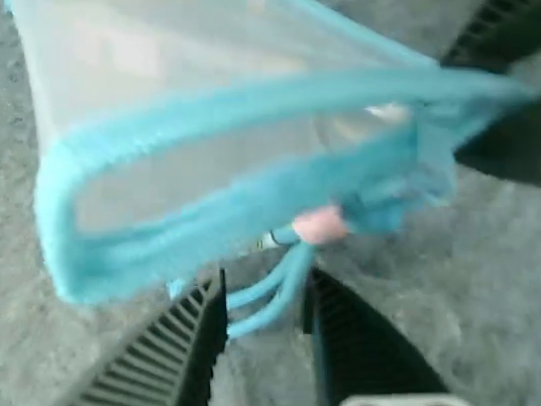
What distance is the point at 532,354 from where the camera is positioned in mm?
158

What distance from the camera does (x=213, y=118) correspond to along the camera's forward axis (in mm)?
77

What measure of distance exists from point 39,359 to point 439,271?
0.595ft

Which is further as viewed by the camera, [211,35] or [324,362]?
[211,35]

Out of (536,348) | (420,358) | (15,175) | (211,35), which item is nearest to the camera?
(420,358)

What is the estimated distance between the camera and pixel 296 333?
0.599 feet

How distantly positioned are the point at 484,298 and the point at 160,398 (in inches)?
5.25

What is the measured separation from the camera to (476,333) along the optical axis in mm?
164

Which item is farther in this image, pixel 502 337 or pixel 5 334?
pixel 5 334

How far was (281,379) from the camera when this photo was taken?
181 millimetres

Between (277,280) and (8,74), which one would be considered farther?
(8,74)

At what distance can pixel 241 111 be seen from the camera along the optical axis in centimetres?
7.8

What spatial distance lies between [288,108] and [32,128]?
21.5 cm

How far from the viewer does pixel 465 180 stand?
0.18m

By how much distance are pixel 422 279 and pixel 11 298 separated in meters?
0.19

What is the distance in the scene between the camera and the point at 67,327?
8.36 inches

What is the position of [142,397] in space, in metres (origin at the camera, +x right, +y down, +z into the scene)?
(-0.021, 0.032, 0.075)

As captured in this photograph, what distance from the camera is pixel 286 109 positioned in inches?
3.17

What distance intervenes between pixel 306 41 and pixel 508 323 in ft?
0.43

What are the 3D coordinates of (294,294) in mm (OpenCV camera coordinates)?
(10, 37, 184)

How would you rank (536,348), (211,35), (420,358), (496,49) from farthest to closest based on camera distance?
1. (211,35)
2. (536,348)
3. (496,49)
4. (420,358)

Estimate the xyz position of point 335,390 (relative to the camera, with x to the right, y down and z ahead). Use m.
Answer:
(0.011, 0.031, 0.076)

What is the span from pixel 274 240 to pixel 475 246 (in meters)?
0.08
